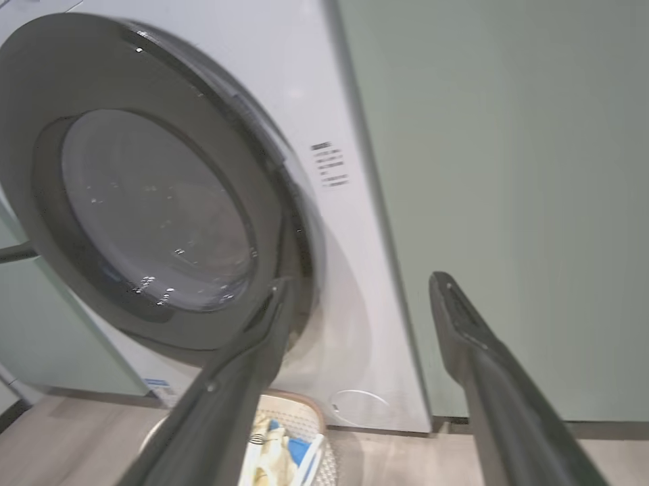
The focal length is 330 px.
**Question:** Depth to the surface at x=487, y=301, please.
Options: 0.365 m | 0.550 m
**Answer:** 0.365 m

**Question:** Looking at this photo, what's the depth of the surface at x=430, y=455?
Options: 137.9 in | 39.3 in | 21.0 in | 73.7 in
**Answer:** 21.0 in

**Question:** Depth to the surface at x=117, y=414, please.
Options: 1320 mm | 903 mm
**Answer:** 903 mm

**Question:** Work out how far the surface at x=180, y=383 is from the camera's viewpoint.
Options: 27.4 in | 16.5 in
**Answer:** 27.4 in

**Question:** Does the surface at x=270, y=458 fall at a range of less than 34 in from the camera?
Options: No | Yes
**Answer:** Yes

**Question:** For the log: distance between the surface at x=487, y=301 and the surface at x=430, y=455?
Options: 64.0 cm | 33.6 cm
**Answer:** 33.6 cm

